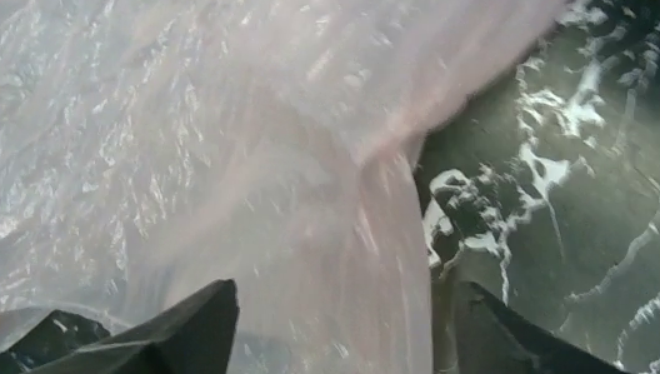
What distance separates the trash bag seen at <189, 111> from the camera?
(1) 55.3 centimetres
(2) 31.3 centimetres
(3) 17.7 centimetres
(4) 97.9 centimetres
(2)
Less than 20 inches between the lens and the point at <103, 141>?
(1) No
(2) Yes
(2)
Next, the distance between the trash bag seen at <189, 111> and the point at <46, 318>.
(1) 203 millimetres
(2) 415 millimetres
(1)
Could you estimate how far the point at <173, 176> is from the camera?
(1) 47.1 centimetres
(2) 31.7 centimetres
(2)
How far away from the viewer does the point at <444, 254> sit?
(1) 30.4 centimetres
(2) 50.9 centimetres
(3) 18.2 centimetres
(1)
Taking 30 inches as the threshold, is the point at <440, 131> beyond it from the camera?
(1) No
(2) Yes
(1)
